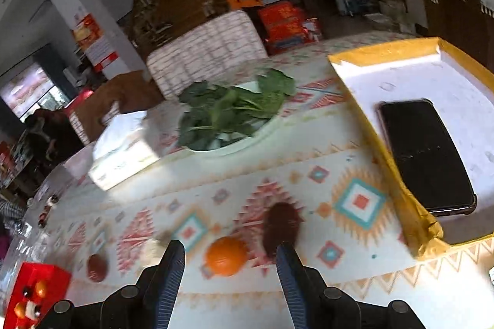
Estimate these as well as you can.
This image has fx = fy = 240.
### Would 'it's to the right of the dark date at pixel (x=282, y=227)' be a correct hint for locating the black phone at pixel (x=426, y=154) in this photo?
Yes.

### Tap the black phone at pixel (x=426, y=154) on its right side, camera view. Does the black phone at pixel (x=426, y=154) end up closer or farther, relative to the dark date at pixel (x=282, y=227)?
Closer.

### Is the tissue box at pixel (x=124, y=146) less or more of a hazard to an arm working on the left side of the view than to one on the right?
More.

### If a pan meant to centre the yellow-rimmed tray at pixel (x=360, y=92) went the right way but far too far, which edge of the view would the yellow-rimmed tray at pixel (x=360, y=92) drift toward, left or right?
Left.

